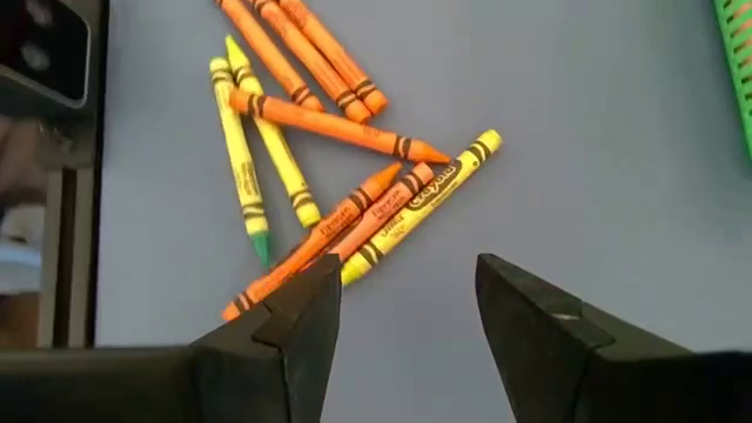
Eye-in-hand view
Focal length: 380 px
Query: To push the orange crayon at 256,39 aside, should the gripper travel along the right or left part of the frame?
Result: left
Query: If someone pokes the right side of the red-orange crayon at 267,107 from the camera's perspective, does it slide farther or closer with respect to the yellow crayon at 463,166?
Result: farther
Query: If the yellow crayon at 463,166 and the red-orange crayon at 267,107 were swept rightward together in the camera's view, which of the red-orange crayon at 267,107 or the yellow crayon at 463,166 would be at the back, liable to be bumped from behind?
Result: the red-orange crayon
Query: Before grasping, the arm should get the orange crayon at 256,39 into the image centre. Should the camera yaw right or left?
Result: left
Query: Sweeping a ruler's edge top-to-bottom across the picture, which object does it meet first, the orange crayon at 256,39 or the yellow crayon at 463,166?
Result: the orange crayon
